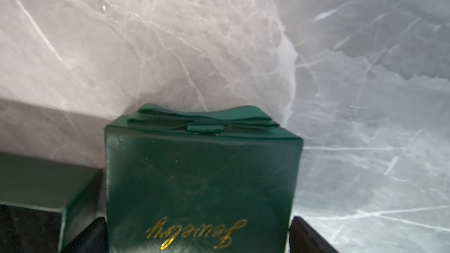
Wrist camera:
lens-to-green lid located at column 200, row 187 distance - 88 mm
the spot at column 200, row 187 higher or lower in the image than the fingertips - higher
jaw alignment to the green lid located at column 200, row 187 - 0 mm right, then 22 mm up
